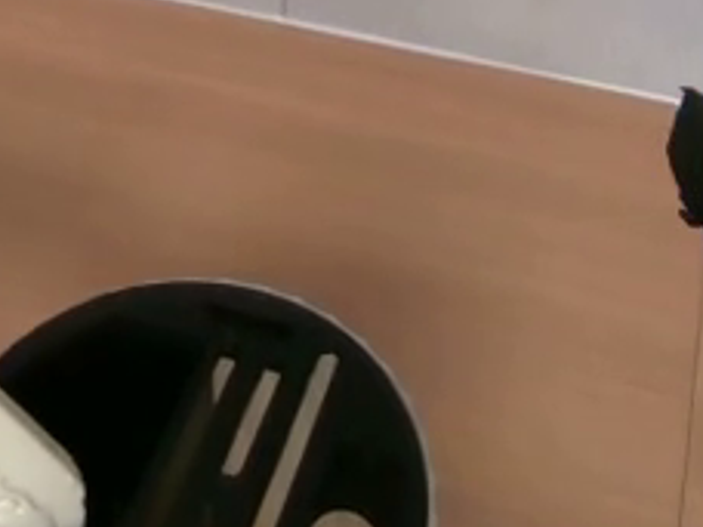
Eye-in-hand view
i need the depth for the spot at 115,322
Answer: The camera is 342 millimeters from the spot at 115,322.
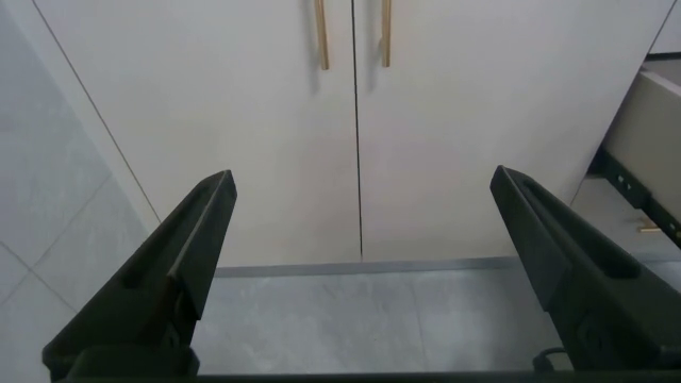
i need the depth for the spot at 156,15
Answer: The camera is 439 millimeters from the spot at 156,15.
